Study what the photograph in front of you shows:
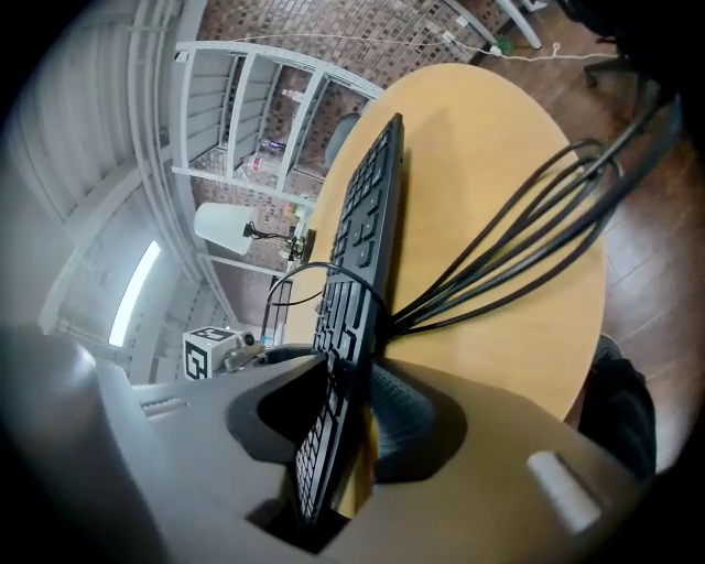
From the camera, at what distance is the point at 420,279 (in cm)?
10.4

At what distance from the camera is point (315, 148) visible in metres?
1.471

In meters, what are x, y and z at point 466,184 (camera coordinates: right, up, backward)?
(0.071, 0.056, -0.081)

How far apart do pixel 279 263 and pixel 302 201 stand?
2187 millimetres

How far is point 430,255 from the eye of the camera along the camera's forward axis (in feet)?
0.326

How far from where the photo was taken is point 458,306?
0.074 metres

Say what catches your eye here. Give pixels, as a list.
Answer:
- keyboard (364,231)

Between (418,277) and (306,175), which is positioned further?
(306,175)

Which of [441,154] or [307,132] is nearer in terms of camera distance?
[441,154]

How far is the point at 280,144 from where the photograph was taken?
3.267ft

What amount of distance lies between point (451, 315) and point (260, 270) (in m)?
3.579

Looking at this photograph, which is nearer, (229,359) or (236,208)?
(229,359)

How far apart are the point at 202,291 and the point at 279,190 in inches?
164.76

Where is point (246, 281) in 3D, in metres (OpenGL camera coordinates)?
(-2.592, -0.098, -3.829)

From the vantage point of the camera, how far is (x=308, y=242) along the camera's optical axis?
1.730ft

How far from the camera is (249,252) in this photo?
2.883m

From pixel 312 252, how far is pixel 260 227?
93.25 inches

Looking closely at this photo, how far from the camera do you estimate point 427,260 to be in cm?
10.1
